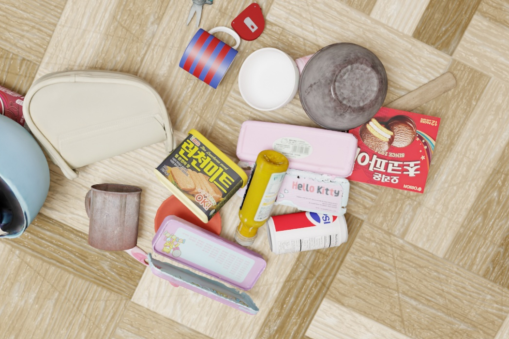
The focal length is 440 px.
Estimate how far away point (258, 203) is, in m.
0.744
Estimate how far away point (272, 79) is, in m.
0.744
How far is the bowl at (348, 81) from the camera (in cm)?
71.0
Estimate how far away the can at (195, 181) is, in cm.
76.7
